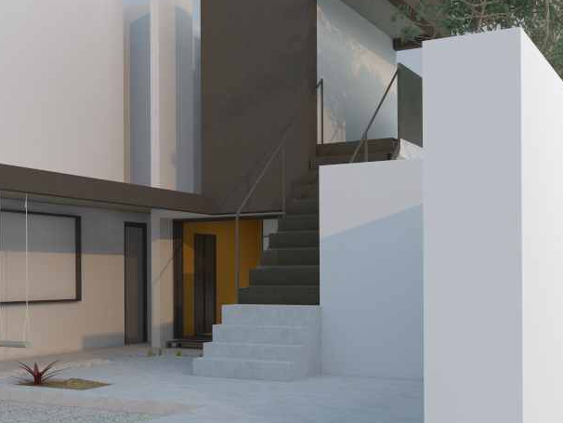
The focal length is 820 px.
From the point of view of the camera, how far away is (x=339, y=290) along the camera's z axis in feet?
28.7

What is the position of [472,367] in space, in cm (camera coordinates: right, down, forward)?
(94, 77, 403)

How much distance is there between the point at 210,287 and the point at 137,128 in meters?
3.01

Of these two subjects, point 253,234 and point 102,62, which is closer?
point 102,62

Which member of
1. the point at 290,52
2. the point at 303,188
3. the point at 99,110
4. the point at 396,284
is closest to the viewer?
the point at 396,284

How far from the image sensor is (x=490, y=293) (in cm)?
402

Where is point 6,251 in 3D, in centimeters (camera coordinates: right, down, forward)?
(-374, 54, 1103)

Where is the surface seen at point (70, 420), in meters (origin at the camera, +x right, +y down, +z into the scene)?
(-1.72, 1.70, 6.52)

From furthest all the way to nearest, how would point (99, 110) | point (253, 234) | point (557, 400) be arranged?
point (253, 234)
point (99, 110)
point (557, 400)

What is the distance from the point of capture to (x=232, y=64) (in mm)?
12054

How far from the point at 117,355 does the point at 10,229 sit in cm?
229

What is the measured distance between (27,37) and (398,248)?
6393 millimetres

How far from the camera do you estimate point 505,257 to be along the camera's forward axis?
4.00m

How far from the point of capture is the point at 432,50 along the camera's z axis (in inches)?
167

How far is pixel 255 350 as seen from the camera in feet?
28.0

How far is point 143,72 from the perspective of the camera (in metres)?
14.2

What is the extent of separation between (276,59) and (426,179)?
7.81 metres

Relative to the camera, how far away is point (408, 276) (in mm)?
8398

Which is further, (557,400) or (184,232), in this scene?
(184,232)

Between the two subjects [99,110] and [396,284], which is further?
[99,110]

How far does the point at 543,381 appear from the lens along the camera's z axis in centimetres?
439

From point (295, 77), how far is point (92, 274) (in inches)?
171

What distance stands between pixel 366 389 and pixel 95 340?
623 centimetres
